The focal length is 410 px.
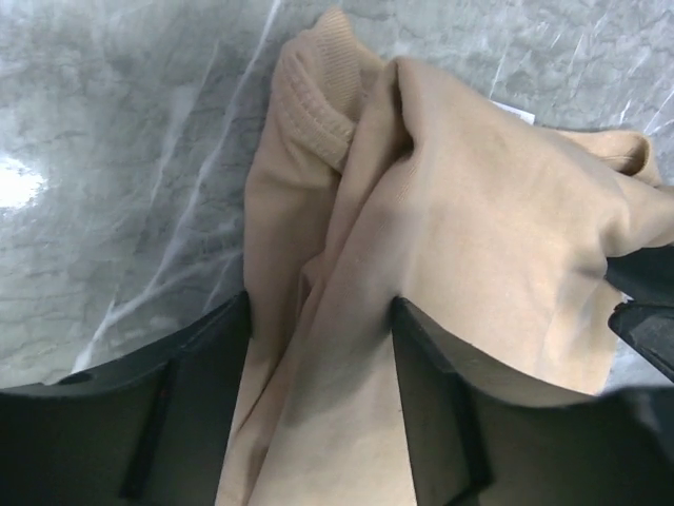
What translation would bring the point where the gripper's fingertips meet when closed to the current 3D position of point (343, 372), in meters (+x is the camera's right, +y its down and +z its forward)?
(0.009, 0.022, -0.008)

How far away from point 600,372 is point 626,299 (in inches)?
1.99

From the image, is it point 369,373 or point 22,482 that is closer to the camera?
point 22,482

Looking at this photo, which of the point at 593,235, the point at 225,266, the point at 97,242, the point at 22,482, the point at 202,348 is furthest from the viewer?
the point at 593,235

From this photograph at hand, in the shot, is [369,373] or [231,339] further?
[369,373]

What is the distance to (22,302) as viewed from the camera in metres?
0.12

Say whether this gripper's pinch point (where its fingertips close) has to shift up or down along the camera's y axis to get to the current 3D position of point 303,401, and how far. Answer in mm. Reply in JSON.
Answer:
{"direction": "down", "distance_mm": 32}

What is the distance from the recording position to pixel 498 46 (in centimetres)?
15.3

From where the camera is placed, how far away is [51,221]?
11.4cm

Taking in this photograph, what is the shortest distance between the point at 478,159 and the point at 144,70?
4.19 inches

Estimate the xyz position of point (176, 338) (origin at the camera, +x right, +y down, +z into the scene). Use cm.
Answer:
(-3.9, 2.0, 10.0)

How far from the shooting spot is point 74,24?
99mm

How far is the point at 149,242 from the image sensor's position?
12.8 cm

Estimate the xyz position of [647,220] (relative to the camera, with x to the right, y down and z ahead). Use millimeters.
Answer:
(154, -17, 202)

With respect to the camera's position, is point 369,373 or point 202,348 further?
point 369,373

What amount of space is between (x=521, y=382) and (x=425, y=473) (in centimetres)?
3.4

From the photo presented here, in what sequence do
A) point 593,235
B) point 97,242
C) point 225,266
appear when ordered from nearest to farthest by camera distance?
point 97,242, point 225,266, point 593,235

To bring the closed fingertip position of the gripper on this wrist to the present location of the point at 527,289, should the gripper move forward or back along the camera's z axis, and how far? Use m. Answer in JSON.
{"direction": "forward", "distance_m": 0.032}

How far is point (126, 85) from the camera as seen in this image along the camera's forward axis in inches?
4.27

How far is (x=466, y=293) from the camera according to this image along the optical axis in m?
0.16

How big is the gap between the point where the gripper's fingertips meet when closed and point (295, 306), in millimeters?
10

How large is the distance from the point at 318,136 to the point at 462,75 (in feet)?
0.23

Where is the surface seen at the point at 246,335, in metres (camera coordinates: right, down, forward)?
(-0.031, 0.028, 0.146)

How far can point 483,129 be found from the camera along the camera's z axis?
13.6 centimetres

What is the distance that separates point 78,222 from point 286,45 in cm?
7.7

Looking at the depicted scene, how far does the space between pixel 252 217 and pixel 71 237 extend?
0.05m

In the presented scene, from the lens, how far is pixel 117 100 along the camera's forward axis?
109 mm
